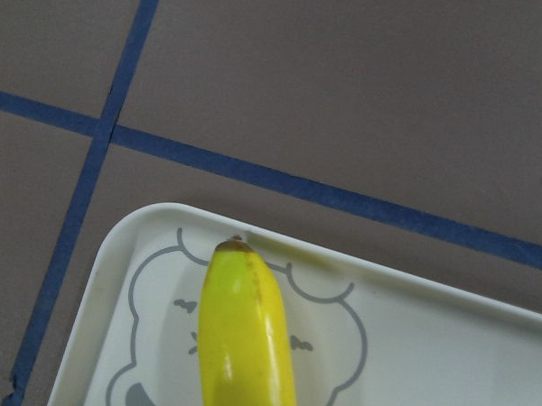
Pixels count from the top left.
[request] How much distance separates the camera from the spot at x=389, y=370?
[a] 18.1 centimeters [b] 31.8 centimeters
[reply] a
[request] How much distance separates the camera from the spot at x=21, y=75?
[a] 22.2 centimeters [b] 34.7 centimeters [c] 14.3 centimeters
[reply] a
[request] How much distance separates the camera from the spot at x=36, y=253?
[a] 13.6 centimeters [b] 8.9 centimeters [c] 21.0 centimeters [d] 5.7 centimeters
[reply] c
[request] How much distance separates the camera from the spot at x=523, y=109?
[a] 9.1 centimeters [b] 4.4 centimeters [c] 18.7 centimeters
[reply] c
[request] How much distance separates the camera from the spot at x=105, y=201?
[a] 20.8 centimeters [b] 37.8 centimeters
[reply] a
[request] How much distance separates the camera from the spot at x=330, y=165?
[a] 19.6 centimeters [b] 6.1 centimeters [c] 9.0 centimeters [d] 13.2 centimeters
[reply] a
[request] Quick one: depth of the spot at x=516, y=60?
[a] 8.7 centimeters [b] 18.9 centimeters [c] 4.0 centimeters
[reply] b
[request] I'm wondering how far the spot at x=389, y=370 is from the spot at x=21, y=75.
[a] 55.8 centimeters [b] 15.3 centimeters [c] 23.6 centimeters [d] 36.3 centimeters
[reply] c
